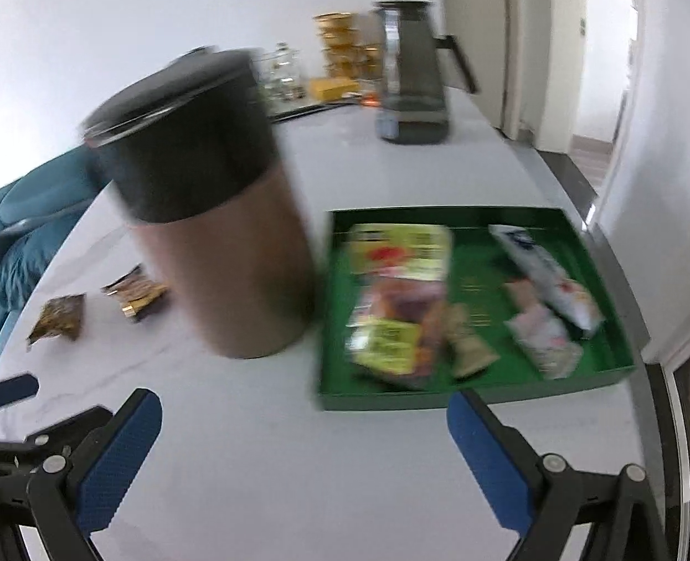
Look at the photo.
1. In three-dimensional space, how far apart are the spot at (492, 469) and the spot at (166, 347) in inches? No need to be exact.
Roughly 13 inches.
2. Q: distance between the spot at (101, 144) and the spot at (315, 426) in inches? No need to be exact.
About 10 inches.
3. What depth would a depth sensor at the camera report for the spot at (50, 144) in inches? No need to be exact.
About 38 inches.
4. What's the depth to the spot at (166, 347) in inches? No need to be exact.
13 inches or so.
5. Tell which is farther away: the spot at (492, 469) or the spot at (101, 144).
I think the spot at (101, 144).
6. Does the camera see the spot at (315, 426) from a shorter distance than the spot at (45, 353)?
Yes.
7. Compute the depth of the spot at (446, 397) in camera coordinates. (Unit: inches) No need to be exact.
Close to 10 inches.
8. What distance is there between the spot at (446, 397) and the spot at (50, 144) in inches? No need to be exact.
About 65 inches apart.
